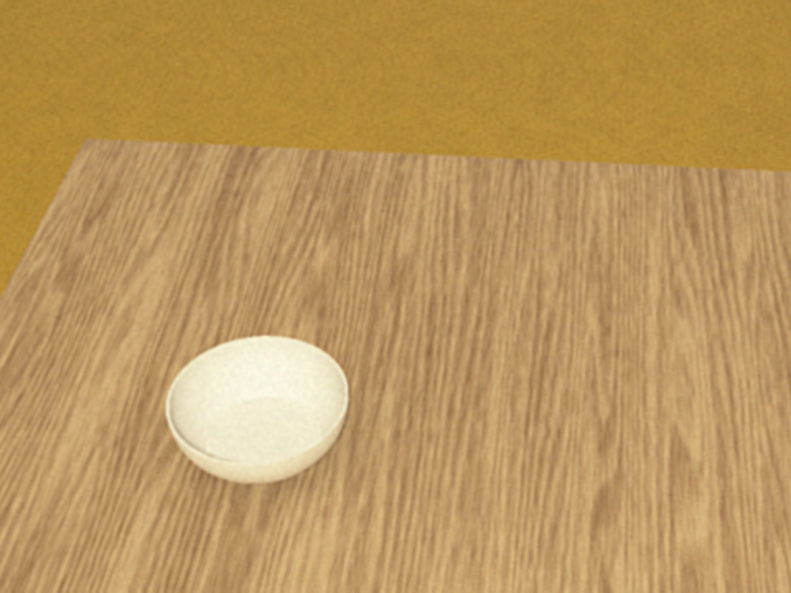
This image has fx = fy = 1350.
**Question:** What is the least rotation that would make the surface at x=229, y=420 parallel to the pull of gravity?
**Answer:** about 90 degrees

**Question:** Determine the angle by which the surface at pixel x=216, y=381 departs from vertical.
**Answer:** about 30 degrees

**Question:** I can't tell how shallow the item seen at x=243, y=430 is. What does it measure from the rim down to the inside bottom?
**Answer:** about 1.0 inches

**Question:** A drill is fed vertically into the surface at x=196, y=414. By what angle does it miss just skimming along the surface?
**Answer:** about 39 degrees

